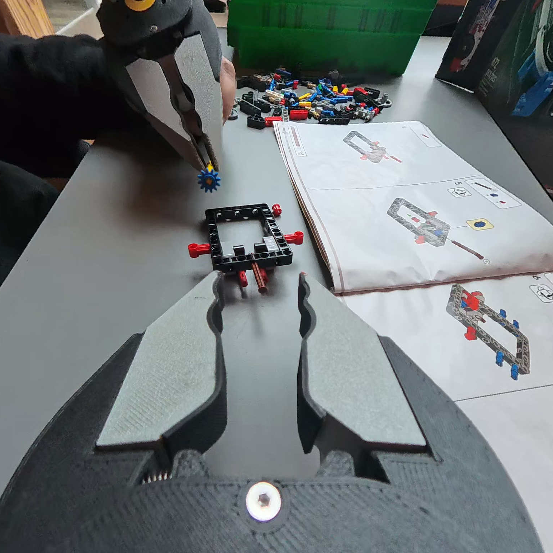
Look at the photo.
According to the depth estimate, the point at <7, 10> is 0.651 meters from the camera.
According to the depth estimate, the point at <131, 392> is 0.069 meters from the camera.
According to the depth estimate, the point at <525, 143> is 0.364 meters from the camera.
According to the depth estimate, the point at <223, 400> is 0.075 meters from the camera.
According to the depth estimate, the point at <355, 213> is 0.273 meters from the camera.
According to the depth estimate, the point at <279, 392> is 0.167 meters from the camera.
